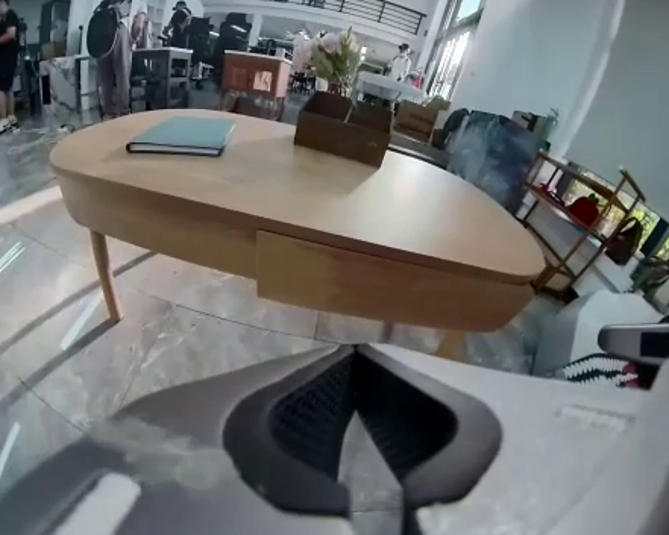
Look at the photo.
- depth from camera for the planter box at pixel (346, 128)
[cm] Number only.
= 38.8
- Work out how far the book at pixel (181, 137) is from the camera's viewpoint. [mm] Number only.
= 300
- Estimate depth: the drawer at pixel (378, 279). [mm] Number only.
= 258
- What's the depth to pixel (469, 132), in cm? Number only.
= 142.7
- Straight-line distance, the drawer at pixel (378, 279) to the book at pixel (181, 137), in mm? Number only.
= 380
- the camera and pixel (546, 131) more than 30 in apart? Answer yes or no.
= Yes
